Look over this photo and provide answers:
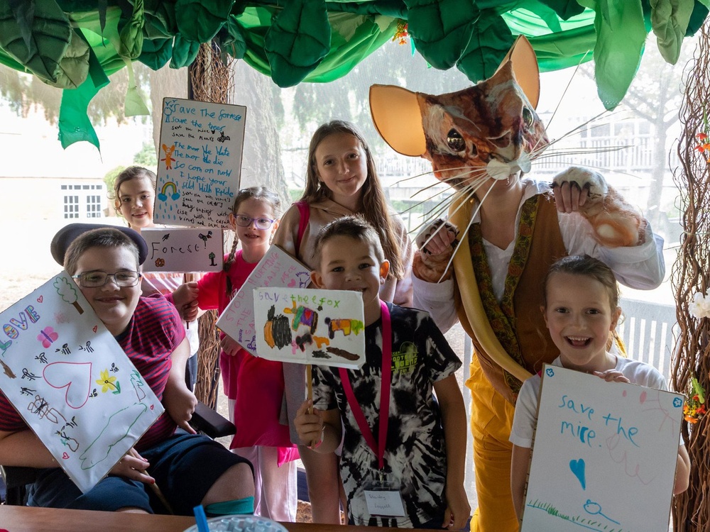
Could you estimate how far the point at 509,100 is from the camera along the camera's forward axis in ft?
4.47

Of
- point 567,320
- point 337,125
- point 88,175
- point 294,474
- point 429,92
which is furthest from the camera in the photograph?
point 88,175

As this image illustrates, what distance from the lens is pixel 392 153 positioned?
323 cm

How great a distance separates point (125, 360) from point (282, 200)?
225cm

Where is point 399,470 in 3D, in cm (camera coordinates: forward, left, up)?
(151, -11, -53)

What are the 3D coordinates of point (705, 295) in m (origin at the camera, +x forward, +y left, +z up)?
(2.13, -1.28, -0.11)

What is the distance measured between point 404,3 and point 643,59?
131cm

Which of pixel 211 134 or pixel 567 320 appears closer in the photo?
pixel 567 320

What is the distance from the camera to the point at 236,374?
88.2 inches

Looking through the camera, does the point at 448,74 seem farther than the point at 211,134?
Yes

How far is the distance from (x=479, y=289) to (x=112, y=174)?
2.97 m

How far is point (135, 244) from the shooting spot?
1902mm

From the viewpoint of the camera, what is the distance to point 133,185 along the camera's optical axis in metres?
2.54

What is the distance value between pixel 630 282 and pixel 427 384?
59 centimetres

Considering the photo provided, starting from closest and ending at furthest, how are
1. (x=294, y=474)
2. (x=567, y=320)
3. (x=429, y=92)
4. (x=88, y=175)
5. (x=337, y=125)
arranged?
(x=567, y=320) < (x=337, y=125) < (x=294, y=474) < (x=429, y=92) < (x=88, y=175)

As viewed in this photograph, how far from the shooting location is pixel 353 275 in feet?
4.91

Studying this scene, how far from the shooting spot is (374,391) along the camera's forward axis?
1.54m

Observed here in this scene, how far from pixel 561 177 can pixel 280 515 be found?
1.75 metres

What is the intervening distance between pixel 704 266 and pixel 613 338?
2.80ft

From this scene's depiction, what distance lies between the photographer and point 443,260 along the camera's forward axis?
156 cm

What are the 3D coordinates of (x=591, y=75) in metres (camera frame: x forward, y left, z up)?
(2.65, -1.08, 0.87)

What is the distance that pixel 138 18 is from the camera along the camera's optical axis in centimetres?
188

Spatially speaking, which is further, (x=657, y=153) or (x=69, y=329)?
(x=657, y=153)
